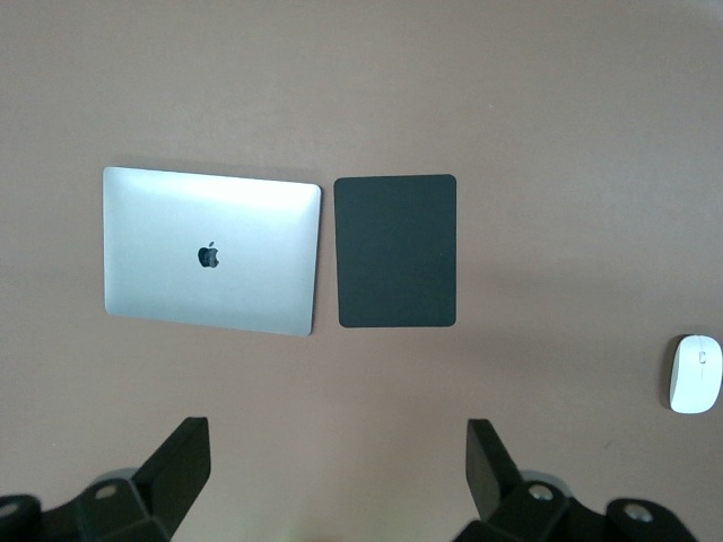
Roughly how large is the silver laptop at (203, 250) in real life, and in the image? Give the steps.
Real span ~ 30.3 cm
Opposite edges: (104, 242), (316, 260)
Span in the image = sqrt((316 - 104)**2 + (260 - 242)**2) = 213 px
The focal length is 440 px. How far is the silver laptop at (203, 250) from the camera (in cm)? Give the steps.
Distance from the camera = focal length * real span / span in the image = 440 * 30.3 / 213 = 62.6 cm
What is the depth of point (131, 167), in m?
0.60
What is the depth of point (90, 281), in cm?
63.1
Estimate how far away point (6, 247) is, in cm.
62.9
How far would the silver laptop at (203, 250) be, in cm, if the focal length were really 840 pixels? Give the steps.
Distance from the camera = focal length * real span / span in the image = 840 * 30.3 / 213 = 119.5 cm
